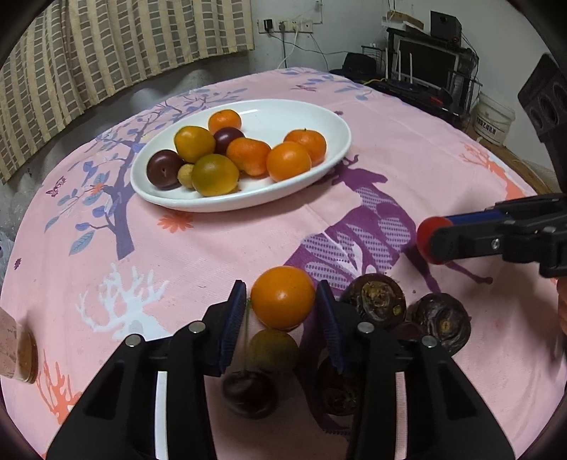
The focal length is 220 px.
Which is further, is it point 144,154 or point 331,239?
point 144,154

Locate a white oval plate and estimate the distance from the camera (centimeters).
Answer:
(319,117), 26.3 centimeters

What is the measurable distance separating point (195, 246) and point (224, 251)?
0.085ft

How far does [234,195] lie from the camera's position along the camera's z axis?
5.66 inches

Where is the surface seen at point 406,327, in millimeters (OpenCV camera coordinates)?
(65, 49, 92)

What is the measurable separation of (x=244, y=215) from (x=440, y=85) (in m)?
1.403

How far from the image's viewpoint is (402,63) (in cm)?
85.4

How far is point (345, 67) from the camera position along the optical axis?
933 millimetres

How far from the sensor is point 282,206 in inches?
7.22

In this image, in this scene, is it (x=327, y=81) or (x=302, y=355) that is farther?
(x=327, y=81)

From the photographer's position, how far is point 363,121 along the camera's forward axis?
0.958ft

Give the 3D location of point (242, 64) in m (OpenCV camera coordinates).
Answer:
(-0.188, -0.842, 0.838)

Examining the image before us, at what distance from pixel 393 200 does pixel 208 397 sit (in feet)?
0.704

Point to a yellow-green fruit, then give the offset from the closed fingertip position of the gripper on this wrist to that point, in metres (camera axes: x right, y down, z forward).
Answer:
(272, 350), offset (-0.004, 0.024, -0.033)

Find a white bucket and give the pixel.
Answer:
[494, 119]

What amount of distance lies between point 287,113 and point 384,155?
0.157 m

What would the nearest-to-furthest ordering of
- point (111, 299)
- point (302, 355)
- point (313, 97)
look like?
point (302, 355) < point (111, 299) < point (313, 97)

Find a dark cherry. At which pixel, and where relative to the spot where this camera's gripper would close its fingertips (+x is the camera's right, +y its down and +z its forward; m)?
(247,393), offset (-0.015, 0.042, -0.048)

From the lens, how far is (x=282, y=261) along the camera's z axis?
0.497ft

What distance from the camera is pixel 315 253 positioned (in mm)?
154

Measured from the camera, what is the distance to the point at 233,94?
43.0cm
